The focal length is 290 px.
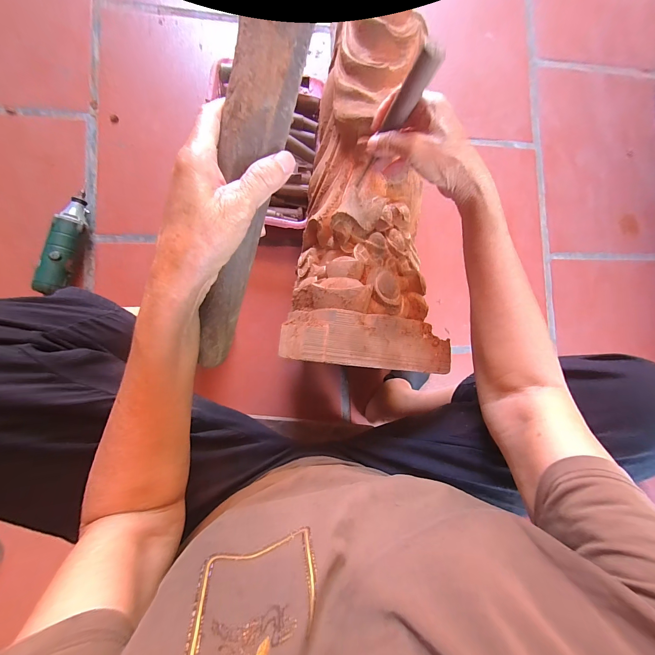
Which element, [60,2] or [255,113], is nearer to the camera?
[255,113]

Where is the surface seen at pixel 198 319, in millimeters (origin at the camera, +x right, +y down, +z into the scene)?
(-110, -7, 247)

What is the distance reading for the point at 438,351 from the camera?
362 millimetres

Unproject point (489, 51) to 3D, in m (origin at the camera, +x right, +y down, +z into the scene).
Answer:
(0.425, -0.726, 0.765)

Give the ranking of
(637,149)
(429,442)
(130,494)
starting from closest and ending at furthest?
(130,494), (429,442), (637,149)

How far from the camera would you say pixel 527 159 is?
0.74 meters

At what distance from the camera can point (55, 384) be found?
236mm

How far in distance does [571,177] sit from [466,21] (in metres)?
0.50

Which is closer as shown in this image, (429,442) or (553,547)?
(553,547)

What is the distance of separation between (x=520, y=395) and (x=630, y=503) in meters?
0.11

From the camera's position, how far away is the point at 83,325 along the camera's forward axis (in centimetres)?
29.3

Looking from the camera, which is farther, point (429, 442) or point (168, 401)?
point (429, 442)

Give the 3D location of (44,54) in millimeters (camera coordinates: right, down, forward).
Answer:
(-592, -571, 609)

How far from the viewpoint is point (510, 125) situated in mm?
735

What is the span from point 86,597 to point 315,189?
49.4 cm

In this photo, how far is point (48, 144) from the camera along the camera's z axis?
594 mm

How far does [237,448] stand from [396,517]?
203 millimetres

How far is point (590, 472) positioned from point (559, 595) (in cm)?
8.0

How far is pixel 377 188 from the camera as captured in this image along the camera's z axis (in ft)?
1.39

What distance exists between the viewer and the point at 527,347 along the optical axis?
0.28 meters

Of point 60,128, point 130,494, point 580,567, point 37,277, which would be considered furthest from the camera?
point 60,128

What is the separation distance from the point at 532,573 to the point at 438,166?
1.076 feet

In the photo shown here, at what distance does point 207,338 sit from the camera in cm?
25.8
